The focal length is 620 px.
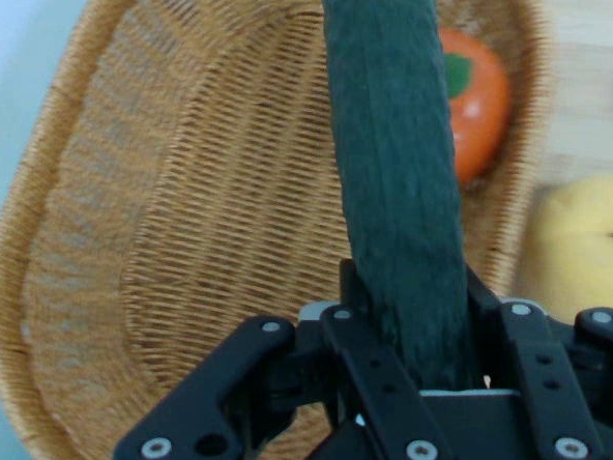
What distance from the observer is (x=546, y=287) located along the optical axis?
0.975 ft

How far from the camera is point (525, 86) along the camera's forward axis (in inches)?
12.11

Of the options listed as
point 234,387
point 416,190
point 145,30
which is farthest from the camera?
point 145,30

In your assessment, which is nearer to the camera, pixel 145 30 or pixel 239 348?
pixel 239 348

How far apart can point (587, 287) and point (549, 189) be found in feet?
0.17

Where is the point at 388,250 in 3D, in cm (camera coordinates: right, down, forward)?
(2.0, 0.5, 15.6)

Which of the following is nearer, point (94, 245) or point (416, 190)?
point (416, 190)

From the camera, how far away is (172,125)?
1.315ft

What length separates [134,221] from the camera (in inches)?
15.38

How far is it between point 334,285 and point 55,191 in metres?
0.17

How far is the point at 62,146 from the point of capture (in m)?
0.36

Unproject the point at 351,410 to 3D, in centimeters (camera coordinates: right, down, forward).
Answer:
(0.8, 3.4, 11.8)

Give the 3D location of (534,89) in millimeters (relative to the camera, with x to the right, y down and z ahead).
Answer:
(109, -67, 301)

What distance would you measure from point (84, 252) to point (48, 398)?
0.09 meters

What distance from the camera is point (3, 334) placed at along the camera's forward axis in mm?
337

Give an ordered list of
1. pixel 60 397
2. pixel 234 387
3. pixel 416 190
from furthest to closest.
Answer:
pixel 60 397 > pixel 416 190 > pixel 234 387

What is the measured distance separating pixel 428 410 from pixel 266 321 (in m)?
0.05

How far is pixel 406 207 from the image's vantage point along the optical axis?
0.15 m

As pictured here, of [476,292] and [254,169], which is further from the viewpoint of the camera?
[254,169]

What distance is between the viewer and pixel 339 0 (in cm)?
16.8

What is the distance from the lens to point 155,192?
0.40 meters

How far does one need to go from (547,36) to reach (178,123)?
22.2 centimetres

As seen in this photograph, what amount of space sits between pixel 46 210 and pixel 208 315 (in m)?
0.11
